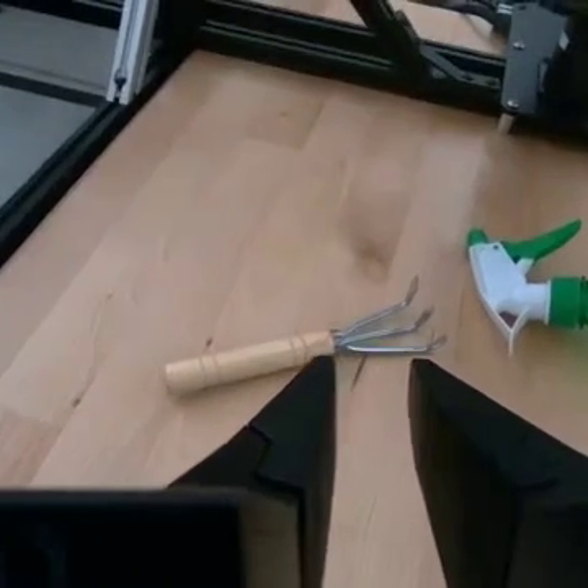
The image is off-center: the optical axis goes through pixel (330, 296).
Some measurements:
How is the wooden tool handle positioned relative to the gripper's fingertips? Answer with x, y, z in inches, where the camera axes are x forward, y left, z up. (6.7, 2.9, -0.9)
